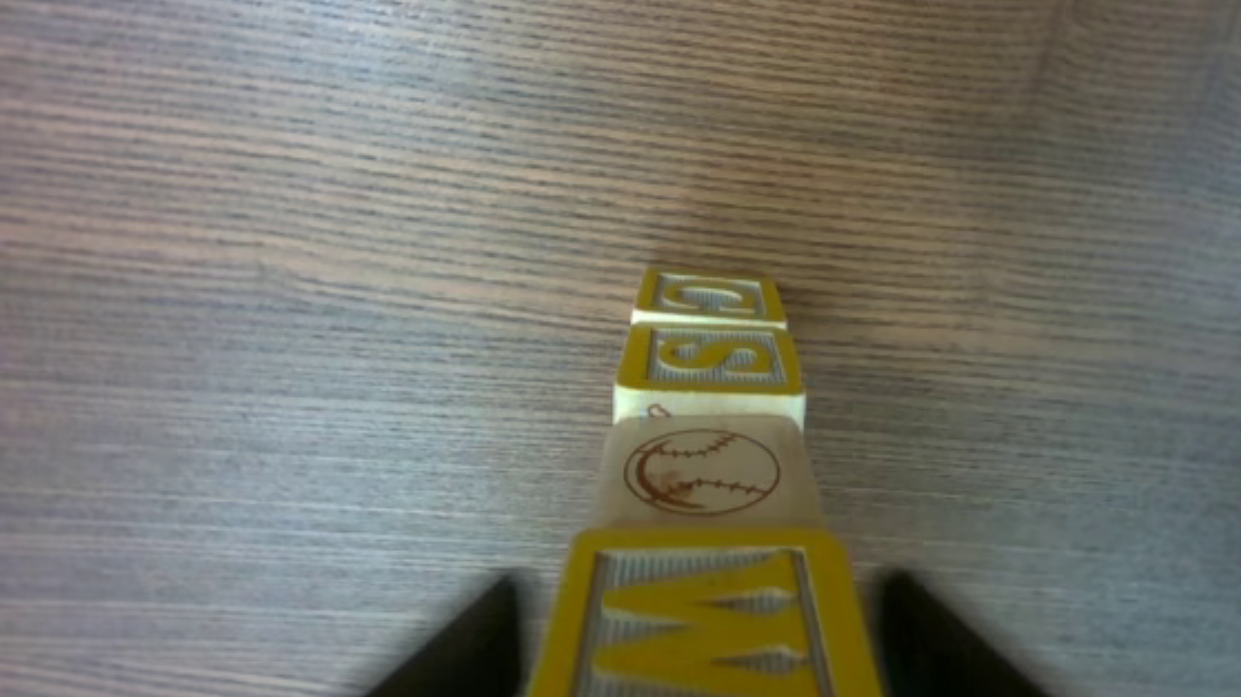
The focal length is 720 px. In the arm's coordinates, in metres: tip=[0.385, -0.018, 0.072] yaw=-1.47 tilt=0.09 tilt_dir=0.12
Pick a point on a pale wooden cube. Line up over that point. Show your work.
Pale wooden cube: pixel (698, 469)
Going straight down, the gripper lands at: (708, 364)
Offset right in the picture ≈ 0.000 m
Offset up in the picture ≈ 0.016 m, ignoring height (the point only appears below the landing spot because of the viewpoint)
Picture right, in the arm's axes = (cos(yaw), sin(yaw)) = (cos(-1.47), sin(-1.47)) = (0.101, -0.995)
Picture up, in the arm's axes = (-sin(yaw), cos(yaw)) = (0.995, 0.101)
Move = offset right · picture right + offset up · picture up = 0.000 · (0.101, -0.995) + 0.016 · (0.995, 0.101) = (0.016, 0.002) m
Goal = tip + move = (0.385, -0.018) + (0.016, 0.002) = (0.401, -0.016) m
Length of the move = √(0.016² + 0.002²) = 0.016 m
Lined up before the move (within 0.02 m)? 0.016 < 0.02, so yes
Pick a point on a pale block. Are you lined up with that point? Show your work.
Pale block: pixel (689, 298)
Going straight down, the gripper lands at: (708, 364)
Offset right in the picture ≈ -0.004 m
Offset up in the picture ≈ 0.022 m
Picture right, in the arm's axes = (cos(yaw), sin(yaw)) = (cos(-1.47), sin(-1.47)) = (0.101, -0.995)
Picture up, in the arm's axes = (-sin(yaw), cos(yaw)) = (0.995, 0.101)
Move = offset right · picture right + offset up · picture up = -0.004 · (0.101, -0.995) + 0.022 · (0.995, 0.101) = (0.021, 0.006) m
Goal = tip + move = (0.385, -0.018) + (0.021, 0.006) = (0.406, -0.012) m
Length of the move = √(0.021² + 0.006²) = 0.022 m
Lined up (within 0.02 m)? 0.022 ≥ 0.02, so no
